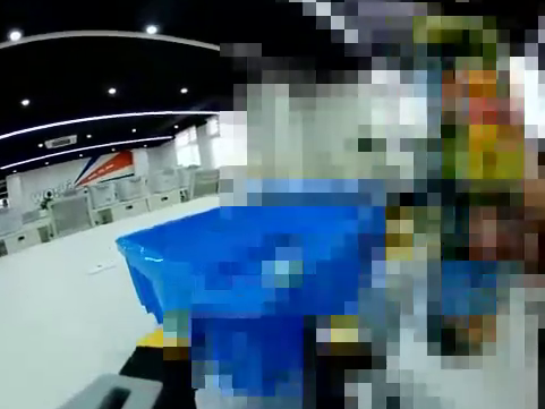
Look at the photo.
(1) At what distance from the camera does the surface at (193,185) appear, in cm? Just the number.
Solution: 260.6
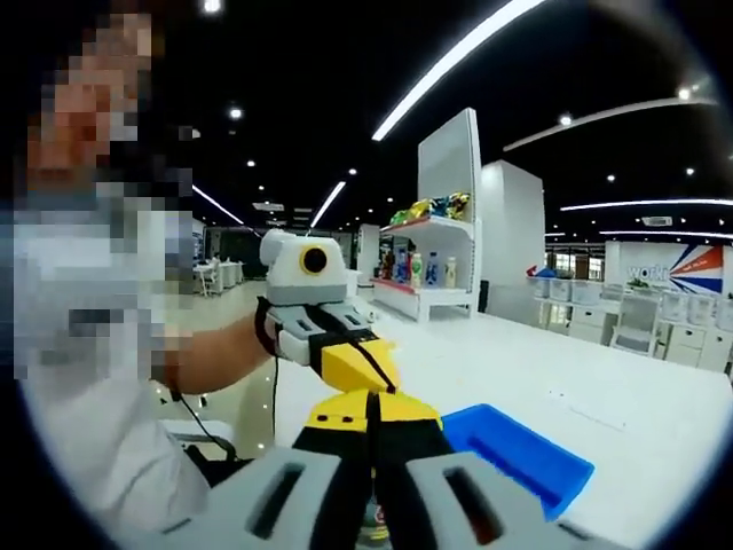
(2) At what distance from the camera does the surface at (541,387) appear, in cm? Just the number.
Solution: 46.1
